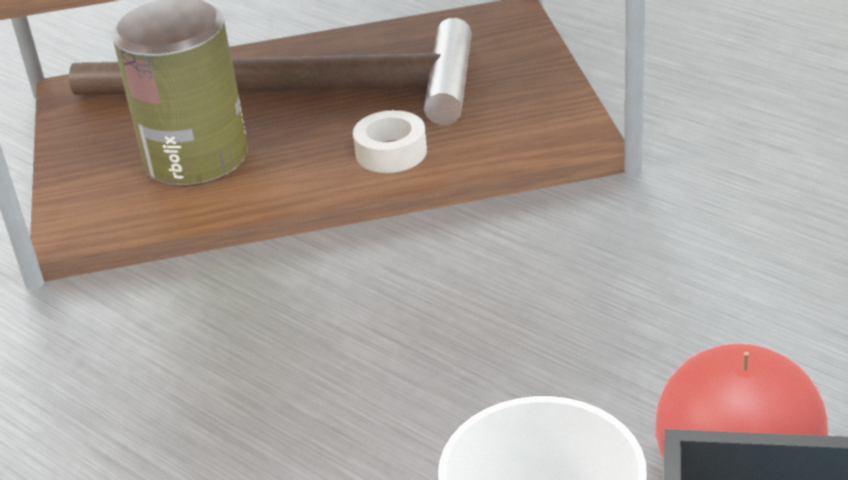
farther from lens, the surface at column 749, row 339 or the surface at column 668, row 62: The surface at column 668, row 62
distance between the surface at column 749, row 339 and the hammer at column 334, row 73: 38.1 centimeters
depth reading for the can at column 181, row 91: 89.3 centimeters
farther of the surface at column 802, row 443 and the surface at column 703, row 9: The surface at column 703, row 9
